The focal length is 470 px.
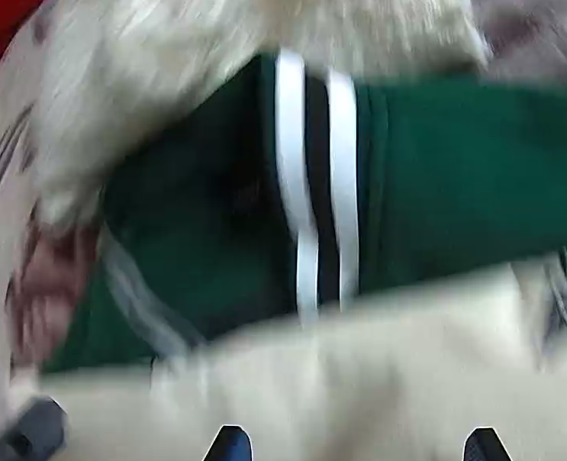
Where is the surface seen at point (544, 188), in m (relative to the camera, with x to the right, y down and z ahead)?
(0.113, -0.022, 0.186)

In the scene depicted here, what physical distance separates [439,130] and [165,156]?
0.571ft

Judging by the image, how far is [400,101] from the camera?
221 millimetres

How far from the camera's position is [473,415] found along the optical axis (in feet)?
0.60

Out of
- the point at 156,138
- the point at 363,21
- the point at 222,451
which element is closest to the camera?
the point at 222,451

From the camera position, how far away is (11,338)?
58.8 centimetres

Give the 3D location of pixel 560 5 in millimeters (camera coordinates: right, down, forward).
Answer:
(143, -132, 206)

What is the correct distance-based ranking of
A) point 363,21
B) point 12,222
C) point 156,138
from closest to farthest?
1. point 363,21
2. point 156,138
3. point 12,222

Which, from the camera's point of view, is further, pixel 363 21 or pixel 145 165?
pixel 145 165

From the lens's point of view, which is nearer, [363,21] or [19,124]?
[363,21]

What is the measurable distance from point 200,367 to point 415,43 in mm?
217

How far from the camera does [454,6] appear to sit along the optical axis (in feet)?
0.65

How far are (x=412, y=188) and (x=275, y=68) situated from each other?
0.10 meters

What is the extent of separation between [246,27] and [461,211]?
153 millimetres

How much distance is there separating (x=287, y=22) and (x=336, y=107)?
60mm

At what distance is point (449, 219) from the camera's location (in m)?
0.20

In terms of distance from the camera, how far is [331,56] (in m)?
0.23

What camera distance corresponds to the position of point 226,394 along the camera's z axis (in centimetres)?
26.2

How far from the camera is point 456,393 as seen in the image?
0.623 feet

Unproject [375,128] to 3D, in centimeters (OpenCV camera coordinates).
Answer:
(4.3, -5.0, 22.2)

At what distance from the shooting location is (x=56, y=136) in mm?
303

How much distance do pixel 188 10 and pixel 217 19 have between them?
0.070ft

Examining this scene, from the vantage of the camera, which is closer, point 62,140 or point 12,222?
point 62,140
